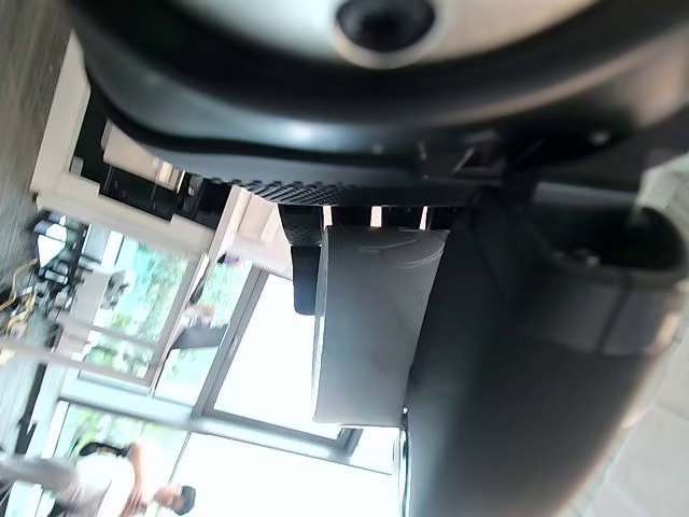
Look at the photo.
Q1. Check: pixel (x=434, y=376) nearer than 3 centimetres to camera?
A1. No.

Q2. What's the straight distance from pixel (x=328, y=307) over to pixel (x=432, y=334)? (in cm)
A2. Roughly 3.6 centimetres.

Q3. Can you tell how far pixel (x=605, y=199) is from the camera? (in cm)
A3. Roughly 4.4 centimetres.

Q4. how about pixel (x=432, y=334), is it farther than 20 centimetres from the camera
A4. No.

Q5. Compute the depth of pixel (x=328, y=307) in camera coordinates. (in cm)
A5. Roughly 9.1 centimetres.

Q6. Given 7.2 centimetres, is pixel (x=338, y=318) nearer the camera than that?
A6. No.

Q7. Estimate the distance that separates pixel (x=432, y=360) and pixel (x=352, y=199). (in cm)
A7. Roughly 4.2 centimetres.

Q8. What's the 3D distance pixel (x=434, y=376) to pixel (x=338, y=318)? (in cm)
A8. Roughly 3.6 centimetres.

